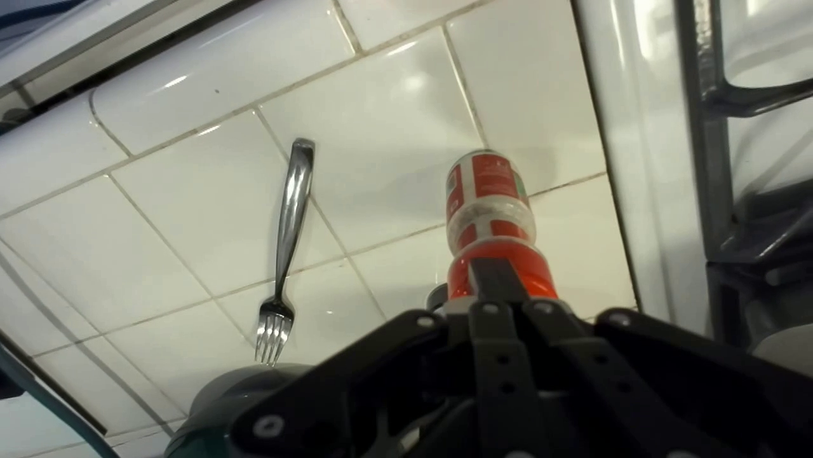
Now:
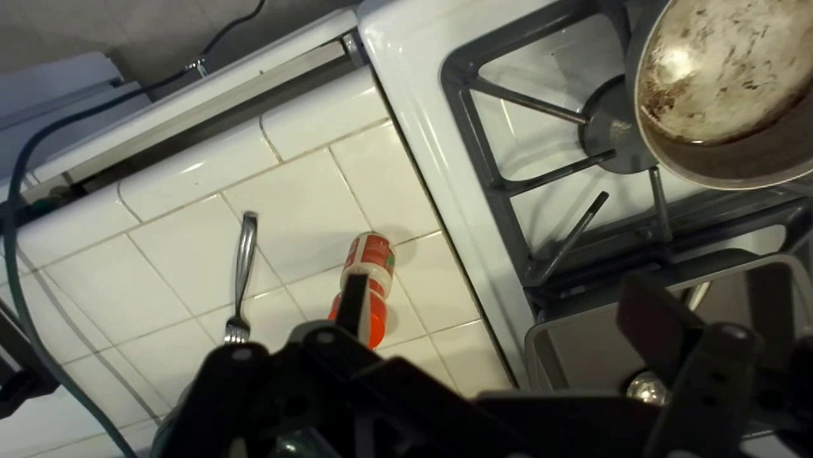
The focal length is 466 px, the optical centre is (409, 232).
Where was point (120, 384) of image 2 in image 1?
[113, 382]
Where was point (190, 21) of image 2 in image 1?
out of view
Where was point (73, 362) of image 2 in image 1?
[47, 354]
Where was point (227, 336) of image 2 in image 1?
[261, 324]
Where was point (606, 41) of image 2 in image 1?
out of view
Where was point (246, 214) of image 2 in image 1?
[297, 143]
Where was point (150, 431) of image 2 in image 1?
[156, 439]
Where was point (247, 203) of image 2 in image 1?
[298, 125]
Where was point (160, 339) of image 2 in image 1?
[165, 326]
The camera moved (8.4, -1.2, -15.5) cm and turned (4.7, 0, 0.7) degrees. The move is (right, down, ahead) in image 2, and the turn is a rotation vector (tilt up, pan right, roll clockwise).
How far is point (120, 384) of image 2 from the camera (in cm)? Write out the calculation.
In image 1: (113, 382)
Lens distortion: small
Corrected for the turn = (113, 382) rotated by (-4.7, 0, -0.7) degrees = (106, 429)
Parallax in y = 429 - 384 = 45 px
Pixels from centre = 429 - 232 = 197 px
Depth = (focal length · move down - pixels from centre · move ahead) / parallax = (466 · (-1.2) - 197 · (-15.5)) / 45 = (-559.2 - (-3053.5)) / 45 = 2494.3 / 45 = 55.4 cm
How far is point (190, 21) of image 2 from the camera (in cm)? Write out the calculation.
In image 1: out of view, so can't triangulate
Depth by eye ≈ 121.0 cm
